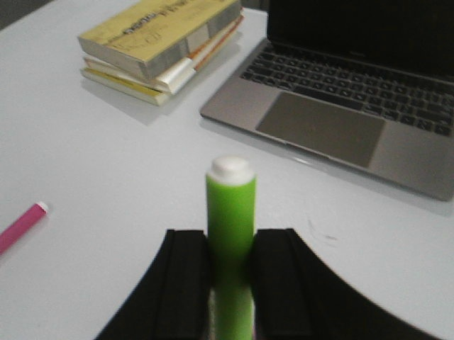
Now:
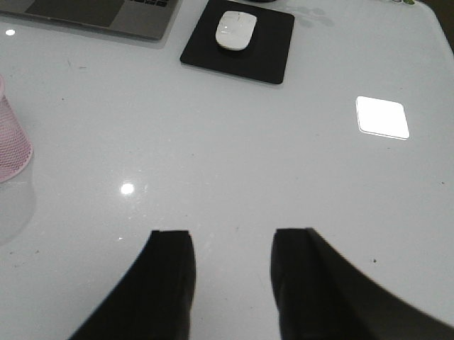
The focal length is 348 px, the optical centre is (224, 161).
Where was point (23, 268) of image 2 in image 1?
out of view
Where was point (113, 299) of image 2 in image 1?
on the gripper
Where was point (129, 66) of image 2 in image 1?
[402, 248]
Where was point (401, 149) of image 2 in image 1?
out of view
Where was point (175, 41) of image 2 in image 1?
out of view
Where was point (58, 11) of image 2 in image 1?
[297, 133]
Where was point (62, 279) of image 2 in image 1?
out of view
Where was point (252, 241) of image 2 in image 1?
out of view
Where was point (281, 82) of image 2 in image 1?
out of view
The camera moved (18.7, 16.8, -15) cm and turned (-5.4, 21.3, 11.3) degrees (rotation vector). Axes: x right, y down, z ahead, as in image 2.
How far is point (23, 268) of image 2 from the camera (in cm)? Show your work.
Same point in image 1: out of view, so can't triangulate
Depth: about 33.3 cm
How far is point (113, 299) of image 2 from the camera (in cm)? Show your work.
Same point in image 1: it moves with the camera, so can't triangulate
Depth: about 8.0 cm
